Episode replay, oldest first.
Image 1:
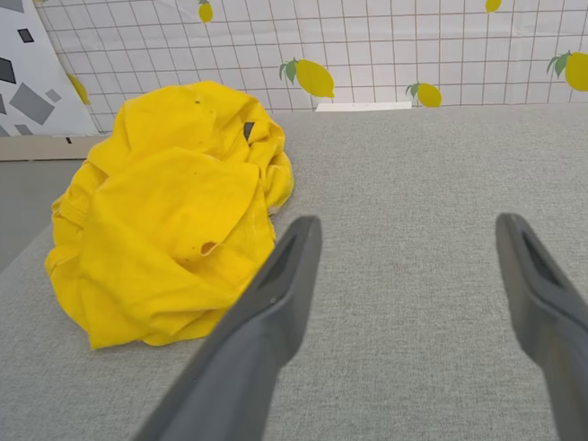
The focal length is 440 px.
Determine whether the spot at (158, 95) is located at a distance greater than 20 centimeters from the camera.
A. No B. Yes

B. Yes

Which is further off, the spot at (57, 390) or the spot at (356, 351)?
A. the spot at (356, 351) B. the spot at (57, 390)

B. the spot at (57, 390)

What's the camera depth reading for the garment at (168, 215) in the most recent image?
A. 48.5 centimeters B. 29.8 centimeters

B. 29.8 centimeters

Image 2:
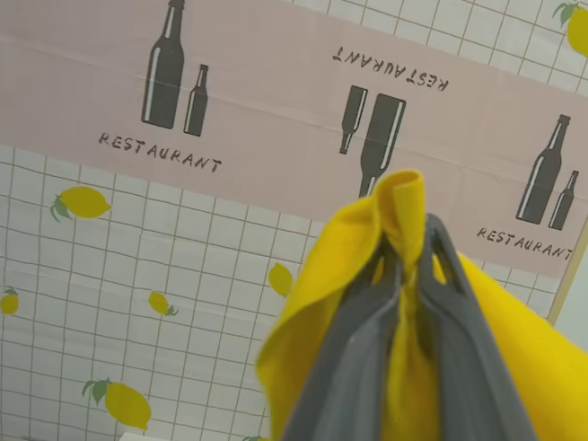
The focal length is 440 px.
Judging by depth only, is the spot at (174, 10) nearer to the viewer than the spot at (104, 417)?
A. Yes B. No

A. Yes

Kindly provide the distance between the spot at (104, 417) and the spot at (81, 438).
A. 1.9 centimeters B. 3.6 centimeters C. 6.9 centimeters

C. 6.9 centimeters

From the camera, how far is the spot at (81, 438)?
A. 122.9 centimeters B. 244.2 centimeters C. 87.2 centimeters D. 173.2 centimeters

C. 87.2 centimeters

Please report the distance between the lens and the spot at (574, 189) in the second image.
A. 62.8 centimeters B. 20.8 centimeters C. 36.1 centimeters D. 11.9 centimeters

A. 62.8 centimeters

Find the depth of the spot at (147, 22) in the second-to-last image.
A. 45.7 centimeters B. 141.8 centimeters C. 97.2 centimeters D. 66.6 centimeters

C. 97.2 centimeters

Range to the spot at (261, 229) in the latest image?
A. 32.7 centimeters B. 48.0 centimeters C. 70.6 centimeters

C. 70.6 centimeters

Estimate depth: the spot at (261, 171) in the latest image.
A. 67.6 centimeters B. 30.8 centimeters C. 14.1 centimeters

A. 67.6 centimeters

